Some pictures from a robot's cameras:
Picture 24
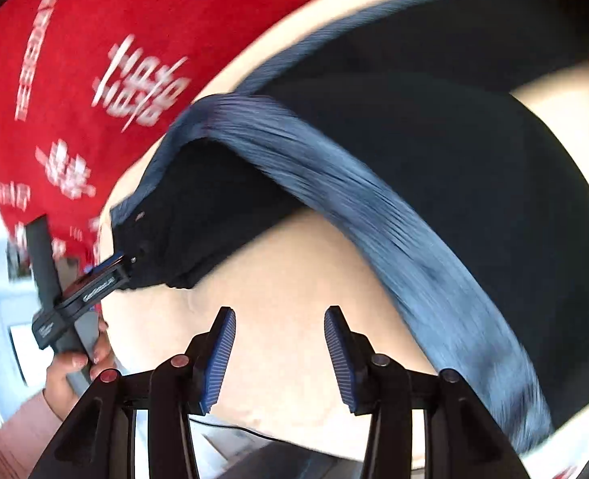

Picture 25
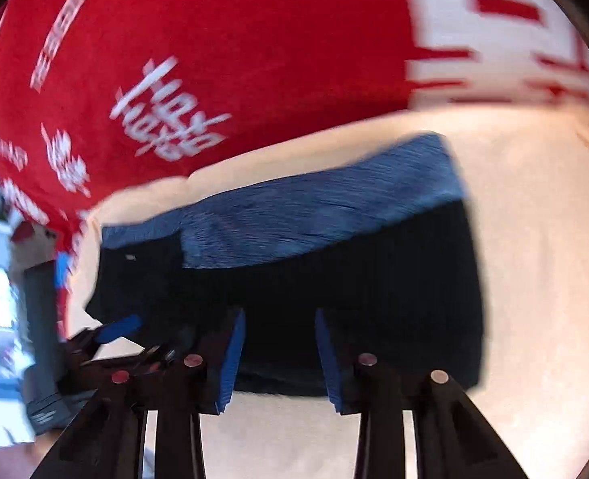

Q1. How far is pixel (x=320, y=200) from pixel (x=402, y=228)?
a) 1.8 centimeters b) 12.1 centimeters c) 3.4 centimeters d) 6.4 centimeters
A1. d)

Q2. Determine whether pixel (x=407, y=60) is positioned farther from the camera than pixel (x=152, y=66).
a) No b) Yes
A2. a)

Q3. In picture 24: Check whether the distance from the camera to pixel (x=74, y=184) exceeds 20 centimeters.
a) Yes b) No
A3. a)

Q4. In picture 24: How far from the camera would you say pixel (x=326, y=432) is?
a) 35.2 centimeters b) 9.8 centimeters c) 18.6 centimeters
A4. c)

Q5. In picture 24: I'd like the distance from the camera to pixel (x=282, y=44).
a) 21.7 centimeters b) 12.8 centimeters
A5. a)

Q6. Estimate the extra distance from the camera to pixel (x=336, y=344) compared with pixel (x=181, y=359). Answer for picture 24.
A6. 2.2 centimeters

